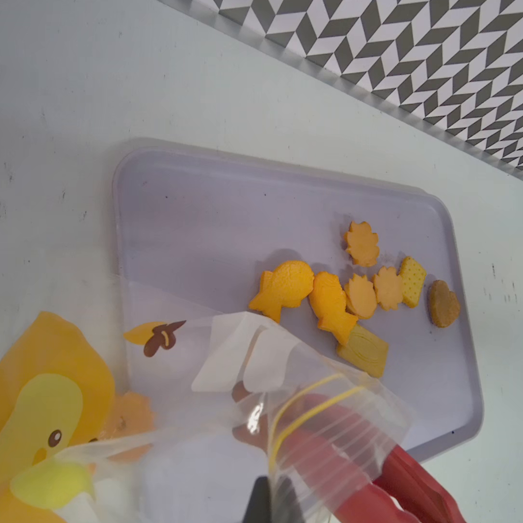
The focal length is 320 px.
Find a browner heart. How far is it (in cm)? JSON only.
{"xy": [444, 302], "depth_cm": 37.8}
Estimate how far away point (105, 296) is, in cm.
22.0
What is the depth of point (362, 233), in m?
0.33
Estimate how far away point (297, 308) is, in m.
0.29
